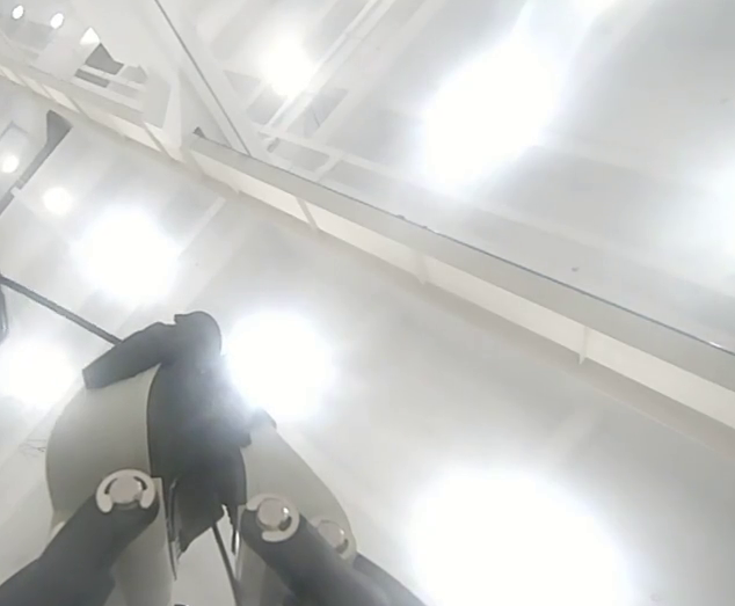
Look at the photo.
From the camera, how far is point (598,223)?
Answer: Approx. 3.82m
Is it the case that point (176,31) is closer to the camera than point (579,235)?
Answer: No
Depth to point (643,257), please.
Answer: Approx. 3.67m
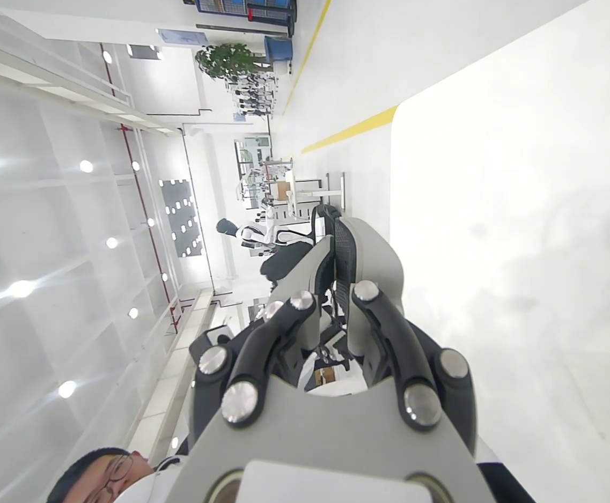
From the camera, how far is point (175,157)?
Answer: Approx. 6.72m
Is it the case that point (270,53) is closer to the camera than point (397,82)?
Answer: No
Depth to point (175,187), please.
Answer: Approx. 6.78m
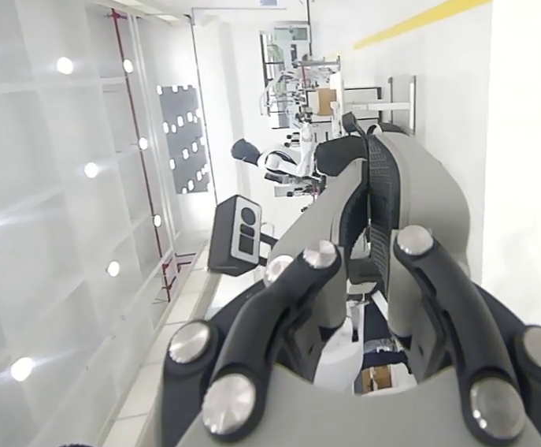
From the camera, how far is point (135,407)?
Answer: Approx. 6.06m
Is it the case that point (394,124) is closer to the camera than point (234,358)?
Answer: No
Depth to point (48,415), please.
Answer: Approx. 5.35m
